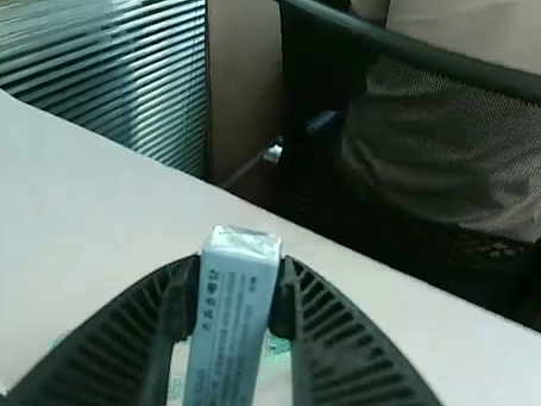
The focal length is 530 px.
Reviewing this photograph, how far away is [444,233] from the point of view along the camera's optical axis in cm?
88.9

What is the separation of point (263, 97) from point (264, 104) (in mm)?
30

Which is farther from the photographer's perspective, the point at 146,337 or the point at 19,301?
the point at 19,301

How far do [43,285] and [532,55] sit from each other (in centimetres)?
71.8

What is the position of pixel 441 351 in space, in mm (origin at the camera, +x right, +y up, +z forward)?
(154, -134, 497)

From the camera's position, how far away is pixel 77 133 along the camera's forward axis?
0.72m

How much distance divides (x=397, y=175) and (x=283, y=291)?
2.639 ft

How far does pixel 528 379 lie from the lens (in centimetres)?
48.8

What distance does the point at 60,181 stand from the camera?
62.6cm

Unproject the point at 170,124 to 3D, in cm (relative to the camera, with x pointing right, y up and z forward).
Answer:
(-27.0, 21.2, 143.2)

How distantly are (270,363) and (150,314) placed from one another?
1.203 ft

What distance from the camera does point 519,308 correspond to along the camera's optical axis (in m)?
0.84

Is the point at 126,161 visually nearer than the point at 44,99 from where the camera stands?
Yes

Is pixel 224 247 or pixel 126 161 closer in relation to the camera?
pixel 224 247

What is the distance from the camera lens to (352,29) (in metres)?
0.66

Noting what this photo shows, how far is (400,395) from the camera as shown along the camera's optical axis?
88 mm

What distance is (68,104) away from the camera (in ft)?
3.57
